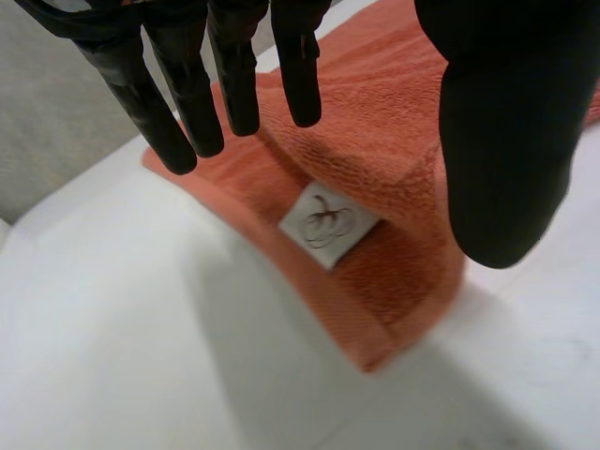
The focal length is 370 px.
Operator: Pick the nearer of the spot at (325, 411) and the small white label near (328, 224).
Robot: spot at (325, 411)
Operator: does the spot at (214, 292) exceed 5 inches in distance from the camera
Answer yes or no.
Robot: yes
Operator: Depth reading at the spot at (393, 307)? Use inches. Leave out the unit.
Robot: 5.4
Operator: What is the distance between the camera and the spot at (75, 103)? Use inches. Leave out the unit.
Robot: 20.0
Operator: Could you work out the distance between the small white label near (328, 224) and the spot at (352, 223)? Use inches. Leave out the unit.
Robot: 0.5
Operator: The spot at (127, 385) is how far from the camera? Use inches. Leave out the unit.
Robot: 6.8
